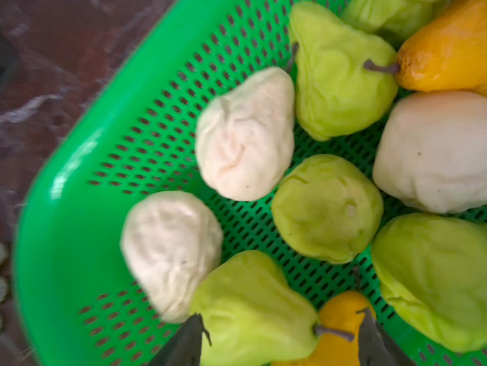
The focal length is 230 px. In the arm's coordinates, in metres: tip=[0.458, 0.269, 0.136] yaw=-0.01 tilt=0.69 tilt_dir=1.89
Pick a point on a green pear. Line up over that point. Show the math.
Green pear: pixel (252, 321)
Where the gripper would land: (297, 301)
Offset right in the image: about -0.023 m
Offset up in the image: about -0.009 m
Image right, in the arm's axes = (cos(yaw), sin(yaw)) = (cos(-0.01), sin(-0.01)) = (1.000, -0.010)
Image up, in the arm's axes = (-sin(yaw), cos(yaw)) = (0.010, 1.000)
Move = offset right * image right + offset up * image up = -0.023 * (1.000, -0.010) + (-0.009) * (0.010, 1.000) = (-0.023, -0.009) m
Target = tip + move = (0.458, 0.269) + (-0.023, -0.009) = (0.435, 0.260) m
Length of the move = sqrt((-0.023)^2 + (-0.009)^2) = 0.025 m
Lined up before the move (within 0.02 m)? 0.025 >= 0.02, so no
